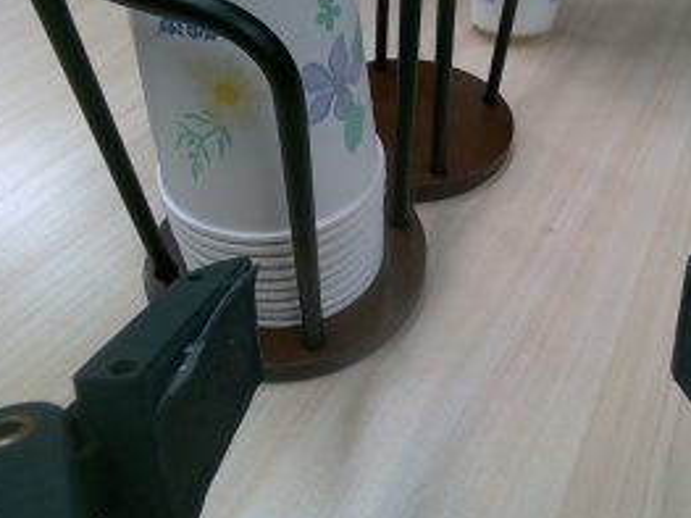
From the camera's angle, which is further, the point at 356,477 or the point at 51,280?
the point at 51,280

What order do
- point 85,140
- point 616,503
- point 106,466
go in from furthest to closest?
point 85,140, point 616,503, point 106,466

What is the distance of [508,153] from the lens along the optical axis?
266 mm

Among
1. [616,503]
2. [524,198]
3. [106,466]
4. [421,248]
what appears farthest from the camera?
[524,198]

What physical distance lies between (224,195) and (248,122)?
0.025 meters

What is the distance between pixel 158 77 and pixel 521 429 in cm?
14.8

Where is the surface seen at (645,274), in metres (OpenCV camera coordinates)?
(0.123, 0.007, 0.221)

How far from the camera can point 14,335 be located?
0.710ft

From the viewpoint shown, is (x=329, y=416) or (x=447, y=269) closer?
(x=329, y=416)

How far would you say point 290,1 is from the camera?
12.5 cm

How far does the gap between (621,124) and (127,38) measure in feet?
0.968

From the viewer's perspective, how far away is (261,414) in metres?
0.190

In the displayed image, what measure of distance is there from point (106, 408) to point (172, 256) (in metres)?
0.161

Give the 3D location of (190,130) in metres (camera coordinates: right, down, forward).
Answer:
(-0.038, -0.032, 0.148)

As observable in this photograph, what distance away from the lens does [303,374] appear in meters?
0.196

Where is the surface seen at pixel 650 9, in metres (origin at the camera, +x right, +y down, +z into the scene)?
(0.218, -0.179, 0.381)

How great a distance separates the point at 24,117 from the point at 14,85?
3.4cm

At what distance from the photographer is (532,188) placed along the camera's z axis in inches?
10.16

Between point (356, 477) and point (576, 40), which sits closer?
point (356, 477)

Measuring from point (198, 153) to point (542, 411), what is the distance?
13.4 cm

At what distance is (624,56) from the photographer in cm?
33.7

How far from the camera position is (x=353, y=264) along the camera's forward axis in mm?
190

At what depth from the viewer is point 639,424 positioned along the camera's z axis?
0.179m
